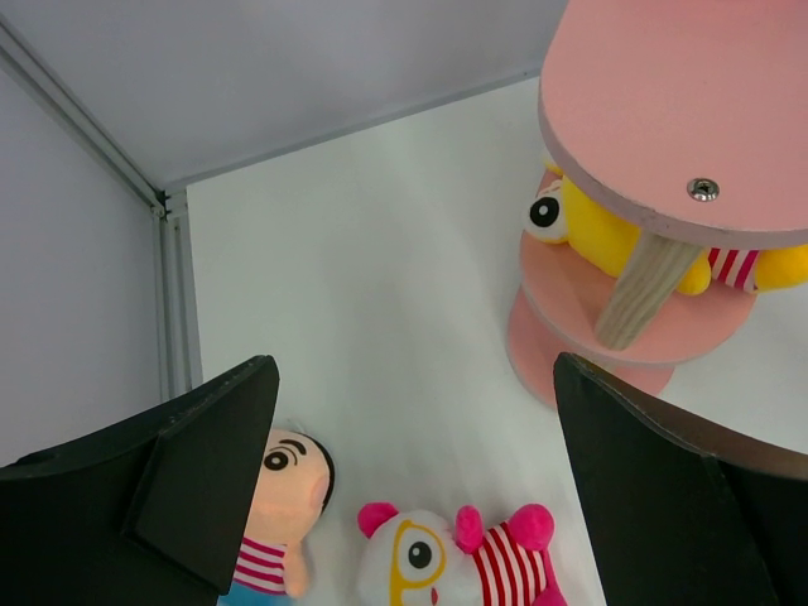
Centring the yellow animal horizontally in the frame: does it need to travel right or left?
Left.
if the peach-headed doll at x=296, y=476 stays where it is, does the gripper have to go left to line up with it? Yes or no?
Yes.
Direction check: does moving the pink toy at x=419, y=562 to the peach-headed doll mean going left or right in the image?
Left.
